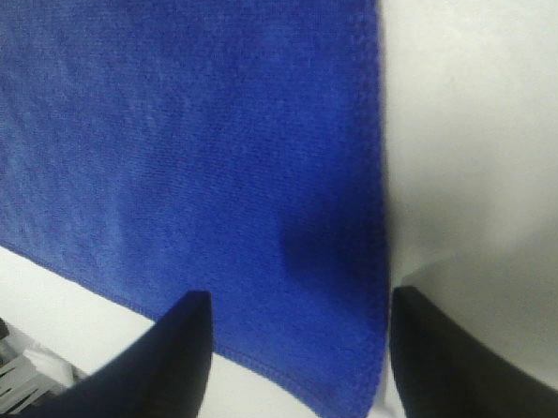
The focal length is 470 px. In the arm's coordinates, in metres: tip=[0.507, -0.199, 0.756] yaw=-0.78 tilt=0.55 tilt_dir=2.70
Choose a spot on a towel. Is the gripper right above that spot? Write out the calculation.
Towel: at (187, 133)
Going straight down, the gripper lands at: (317, 301)
Error right in the image ≈ -0.040 m
Error up in the image ≈ 0.041 m
Image right, in the arm's axes = (cos(yaw), sin(yaw)) = (cos(-0.78), sin(-0.78)) = (0.711, -0.703)
Image up, in the arm's axes = (-sin(yaw), cos(yaw)) = (0.703, 0.711)
Move = error right × image right + error up × image up = -0.040 × (0.711, -0.703) + 0.041 × (0.703, 0.711) = (0.000, 0.057) m
Goal = tip + move = (0.507, -0.199) + (0.000, 0.057) = (0.507, -0.142) m
Distance to move = √(0.000² + 0.057²) = 0.057 m
Lined up (within 0.02 m)? 0.057 ≥ 0.02, so no
